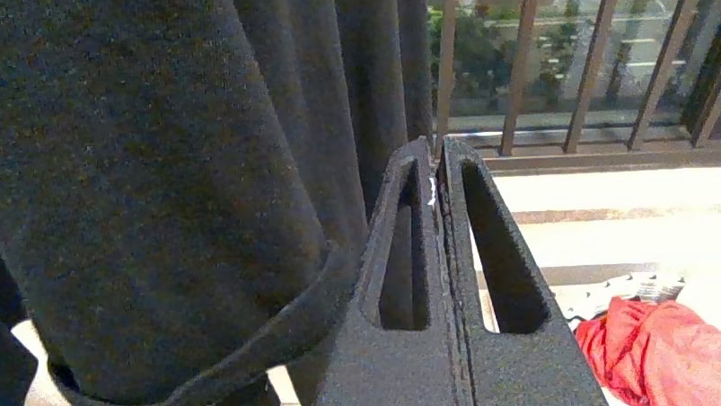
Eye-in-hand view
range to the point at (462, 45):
1040 mm
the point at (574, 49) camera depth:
1043 mm
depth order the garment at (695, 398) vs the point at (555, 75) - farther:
the point at (555, 75)
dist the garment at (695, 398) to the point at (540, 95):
598 mm
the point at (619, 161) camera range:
1154 mm
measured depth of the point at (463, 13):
994 mm
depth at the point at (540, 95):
1121 mm
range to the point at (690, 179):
1181 mm
